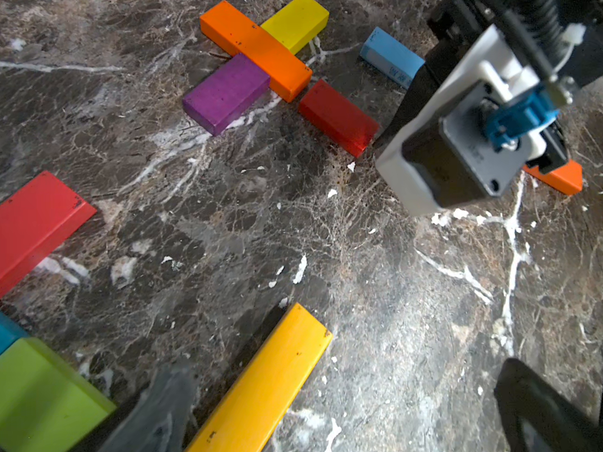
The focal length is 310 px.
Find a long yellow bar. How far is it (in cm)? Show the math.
Pixel: (252, 393)
Endpoints: (232, 386), (280, 420)
Size in pixels = sqrt((280 - 232)^2 + (420 - 386)^2) = 59 px
Physical size ≈ 3.1 cm
Distance = focal length * physical size / size in pixels = 310 * 3.1 / 59 = 16.3 cm
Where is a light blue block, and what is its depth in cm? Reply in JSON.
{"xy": [391, 56], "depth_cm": 28.1}
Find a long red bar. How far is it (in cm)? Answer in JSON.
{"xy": [10, 236], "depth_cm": 15.7}
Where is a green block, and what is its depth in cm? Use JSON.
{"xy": [31, 400], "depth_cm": 13.9}
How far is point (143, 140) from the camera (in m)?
0.207
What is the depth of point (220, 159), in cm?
21.7
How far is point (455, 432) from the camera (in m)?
0.201
